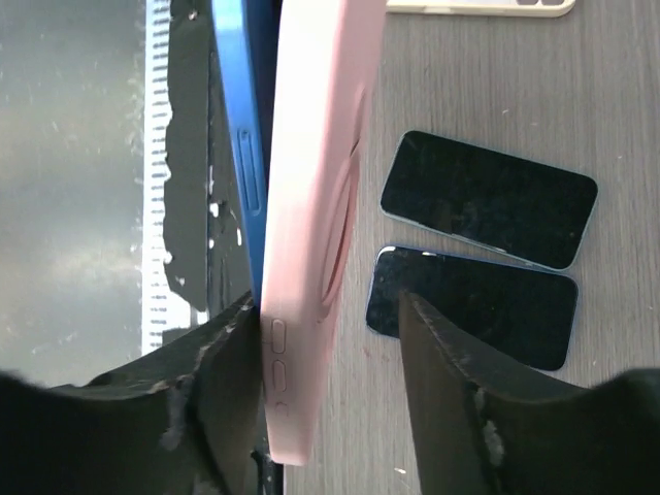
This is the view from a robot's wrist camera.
Between the spot at pixel x=69, y=107 and the spot at pixel x=423, y=327, which is nearer the lens?
Options: the spot at pixel x=423, y=327 | the spot at pixel x=69, y=107
the spot at pixel x=423, y=327
Estimate the camera's range to the spot at pixel x=218, y=174.
Options: 393 mm | 813 mm
393 mm
Which has the larger depth value, the spot at pixel x=170, y=384 or the spot at pixel x=158, y=136?
Options: the spot at pixel x=170, y=384 | the spot at pixel x=158, y=136
the spot at pixel x=158, y=136
I want to know how far the spot at pixel x=158, y=136 is from the spot at pixel x=423, y=327.
Options: 1963 mm | 371 mm | 1126 mm | 646 mm
371 mm
